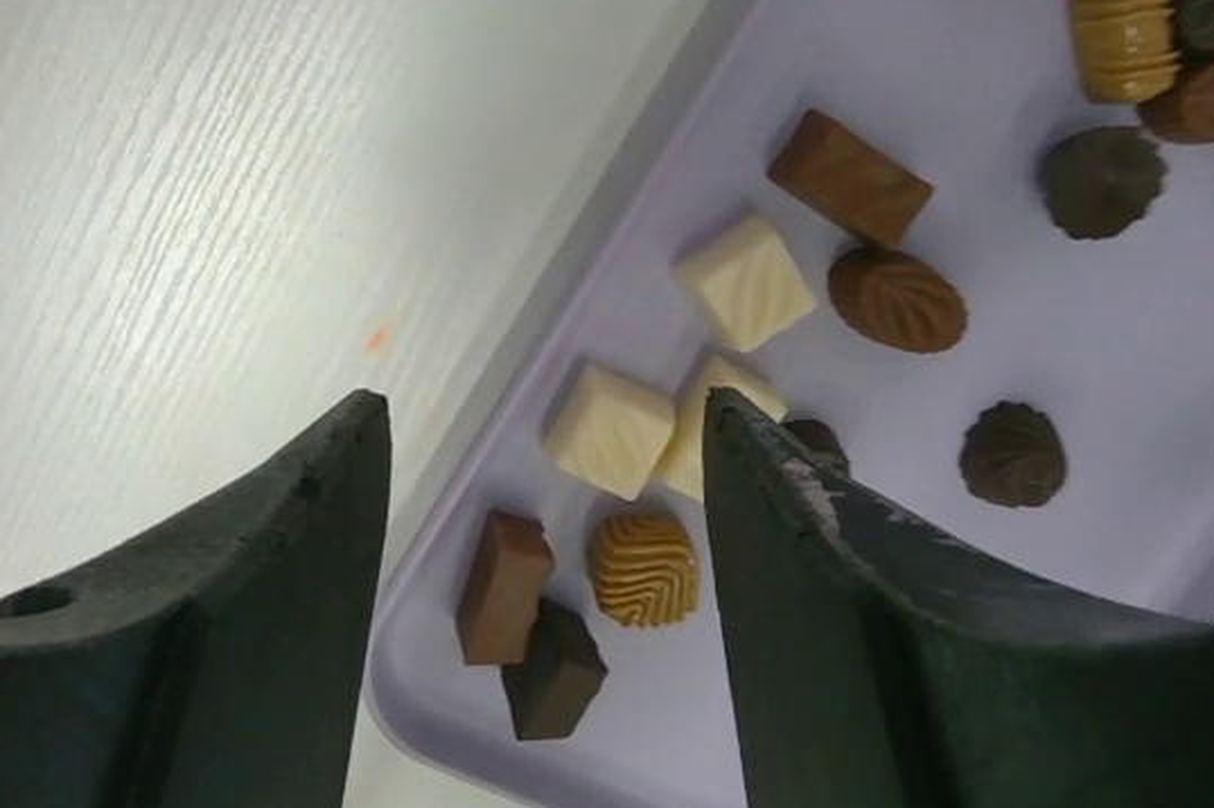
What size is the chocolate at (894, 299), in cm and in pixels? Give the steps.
Physical size ≈ 3.7 cm
Edges: (830, 267), (961, 332)
Size in the image = √((961 − 830)² + (332 − 267)²) = 146 px
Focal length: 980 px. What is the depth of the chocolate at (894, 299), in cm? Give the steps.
Distance = focal length × physical size / size in the image = 980 × 3.7 / 146 = 24.8 cm
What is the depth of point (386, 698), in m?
0.263
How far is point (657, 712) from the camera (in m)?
0.280
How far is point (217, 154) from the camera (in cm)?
22.9
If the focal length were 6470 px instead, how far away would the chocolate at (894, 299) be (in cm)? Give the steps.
Distance = focal length × physical size / size in the image = 6470 × 3.7 / 146 = 164.0 cm
